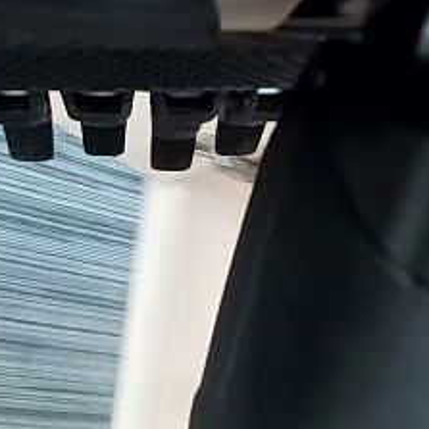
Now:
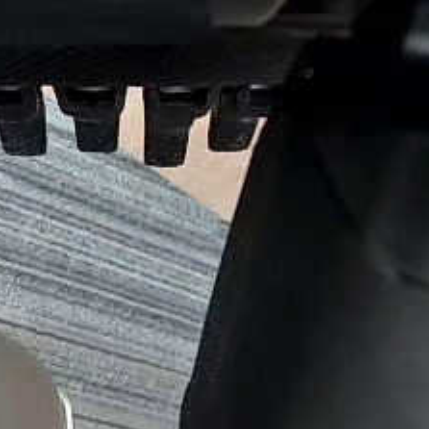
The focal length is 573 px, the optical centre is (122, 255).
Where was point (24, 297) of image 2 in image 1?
out of view
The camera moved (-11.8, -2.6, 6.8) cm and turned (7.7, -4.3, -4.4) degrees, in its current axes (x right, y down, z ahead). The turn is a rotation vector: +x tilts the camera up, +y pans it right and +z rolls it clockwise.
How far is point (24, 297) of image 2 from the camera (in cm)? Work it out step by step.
Same point in image 1: out of view, so can't triangulate
Estimated depth ≈ 51.2 cm
